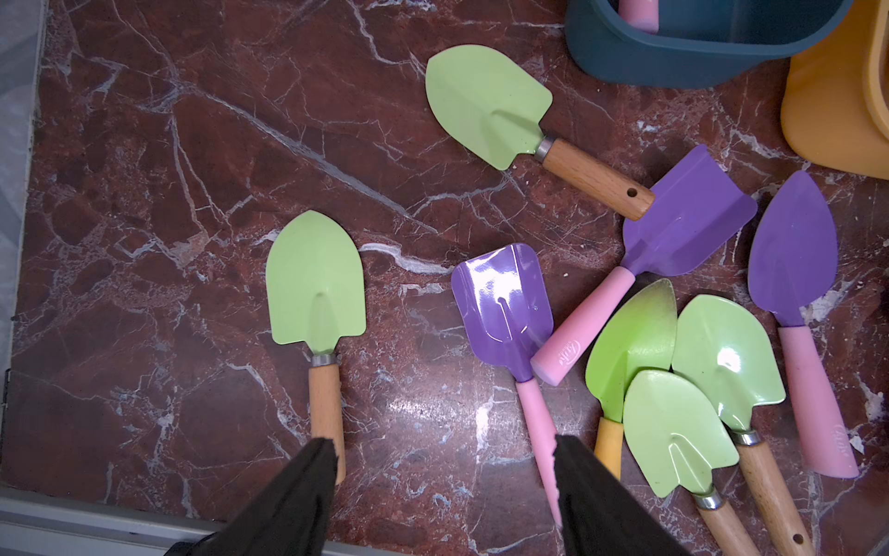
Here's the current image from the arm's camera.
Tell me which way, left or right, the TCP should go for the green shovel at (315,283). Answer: left
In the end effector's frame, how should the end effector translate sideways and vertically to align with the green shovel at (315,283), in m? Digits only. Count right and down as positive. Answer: (-0.101, 0.029)
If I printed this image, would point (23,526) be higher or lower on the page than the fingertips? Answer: lower
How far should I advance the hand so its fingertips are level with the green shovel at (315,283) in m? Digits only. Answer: 0.156
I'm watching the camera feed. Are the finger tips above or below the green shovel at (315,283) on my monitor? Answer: below
